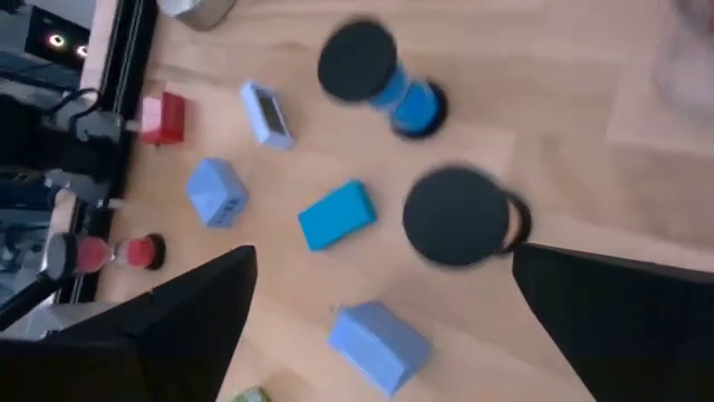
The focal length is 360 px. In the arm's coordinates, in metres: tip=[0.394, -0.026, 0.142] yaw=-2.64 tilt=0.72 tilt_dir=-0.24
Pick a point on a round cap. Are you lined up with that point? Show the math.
Round cap: at (358, 57)
Where the gripper would land if lowered vertically: (449, 253)
Gap right in the picture ~ -0.045 m
Gap up in the picture ~ 0.099 m
Picture right, in the arm's axes = (cos(yaw), sin(yaw)) = (cos(-2.64), sin(-2.64)) = (-0.877, -0.481)
Picture up, in the arm's axes = (-sin(yaw), cos(yaw)) = (0.481, -0.877)
Move = gap right * picture right + gap up * picture up = -0.045 * (-0.877, -0.481) + 0.099 * (0.481, -0.877) = (0.087, -0.065) m
Target = tip + move = (0.394, -0.026) + (0.087, -0.065) = (0.481, -0.091) m
Length of the move = sqrt(0.087**2 + (-0.065)**2) = 0.109 m
Lined up (within 0.02 m)? 0.109 >= 0.02, so no
